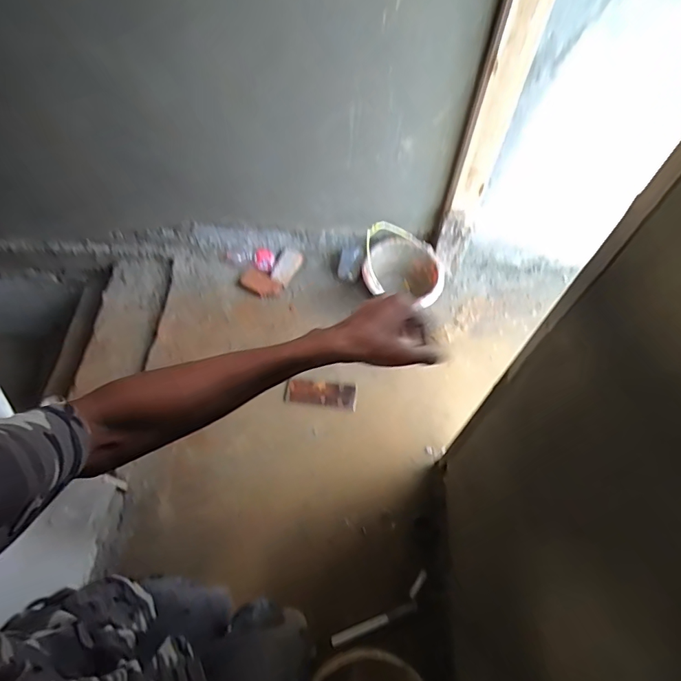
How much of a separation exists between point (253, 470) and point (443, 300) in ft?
3.440

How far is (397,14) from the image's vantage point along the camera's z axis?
1195mm

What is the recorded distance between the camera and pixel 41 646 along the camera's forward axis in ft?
1.298

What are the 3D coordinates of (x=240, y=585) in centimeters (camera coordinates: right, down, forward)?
(-31.2, 76.4, 141.8)

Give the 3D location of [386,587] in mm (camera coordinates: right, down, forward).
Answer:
(141, 749, 1383)

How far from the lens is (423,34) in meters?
1.273

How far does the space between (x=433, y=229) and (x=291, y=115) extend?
71.0 centimetres

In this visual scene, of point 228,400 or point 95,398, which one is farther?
point 228,400

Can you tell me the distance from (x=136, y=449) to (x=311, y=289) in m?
1.561

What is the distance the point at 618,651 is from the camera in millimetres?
531

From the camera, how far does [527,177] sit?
1684mm

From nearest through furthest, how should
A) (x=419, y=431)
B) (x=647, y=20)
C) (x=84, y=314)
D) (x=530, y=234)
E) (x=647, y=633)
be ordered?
(x=647, y=633), (x=647, y=20), (x=419, y=431), (x=530, y=234), (x=84, y=314)

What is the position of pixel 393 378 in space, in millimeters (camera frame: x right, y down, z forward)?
(206, 149, 1780)

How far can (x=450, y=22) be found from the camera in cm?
125.0

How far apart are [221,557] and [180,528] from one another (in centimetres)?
16.9

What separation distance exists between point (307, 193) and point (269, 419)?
897 mm

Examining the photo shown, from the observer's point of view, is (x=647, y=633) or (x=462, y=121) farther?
(x=462, y=121)

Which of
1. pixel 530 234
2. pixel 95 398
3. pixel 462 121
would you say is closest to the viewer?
pixel 95 398

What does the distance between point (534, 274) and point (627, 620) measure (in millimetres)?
1687

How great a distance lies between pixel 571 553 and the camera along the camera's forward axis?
0.607 m

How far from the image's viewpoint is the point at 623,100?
1371mm

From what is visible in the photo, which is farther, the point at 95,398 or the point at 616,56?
the point at 616,56

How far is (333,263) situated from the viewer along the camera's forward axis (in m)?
1.907
